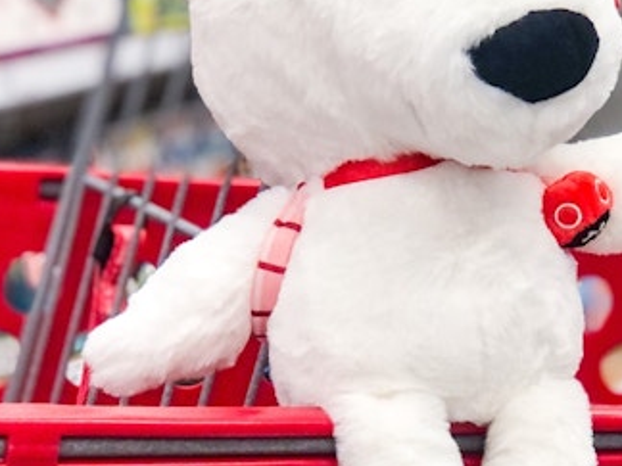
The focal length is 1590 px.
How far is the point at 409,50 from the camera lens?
28.0 inches

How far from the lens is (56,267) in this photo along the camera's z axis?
109cm

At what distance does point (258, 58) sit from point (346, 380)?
0.16 metres

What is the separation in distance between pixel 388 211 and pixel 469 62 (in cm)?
11

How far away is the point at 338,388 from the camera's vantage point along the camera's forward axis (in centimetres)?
75

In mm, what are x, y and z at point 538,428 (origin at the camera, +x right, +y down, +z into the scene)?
(107, 92, 739)

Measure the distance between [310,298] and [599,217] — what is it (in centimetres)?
16

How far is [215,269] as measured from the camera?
0.80 meters

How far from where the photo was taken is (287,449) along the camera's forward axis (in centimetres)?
70

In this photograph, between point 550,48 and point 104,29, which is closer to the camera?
point 550,48

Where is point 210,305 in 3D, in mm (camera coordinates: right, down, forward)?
(-49, 36, 786)

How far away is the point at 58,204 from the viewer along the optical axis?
1129mm

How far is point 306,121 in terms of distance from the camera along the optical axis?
2.57ft

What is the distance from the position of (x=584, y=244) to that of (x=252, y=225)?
18 cm

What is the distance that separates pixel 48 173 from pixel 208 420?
495 mm

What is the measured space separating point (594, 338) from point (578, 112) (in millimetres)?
580

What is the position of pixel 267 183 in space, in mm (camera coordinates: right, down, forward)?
(-23, -27, 869)

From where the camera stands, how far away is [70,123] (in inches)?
85.7

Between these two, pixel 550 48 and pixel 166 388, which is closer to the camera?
pixel 550 48

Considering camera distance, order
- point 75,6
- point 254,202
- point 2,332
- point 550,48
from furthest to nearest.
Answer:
point 75,6 > point 2,332 > point 254,202 > point 550,48

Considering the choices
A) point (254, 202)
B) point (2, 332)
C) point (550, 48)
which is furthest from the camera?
point (2, 332)

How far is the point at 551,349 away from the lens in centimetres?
78

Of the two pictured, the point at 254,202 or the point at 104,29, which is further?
the point at 104,29
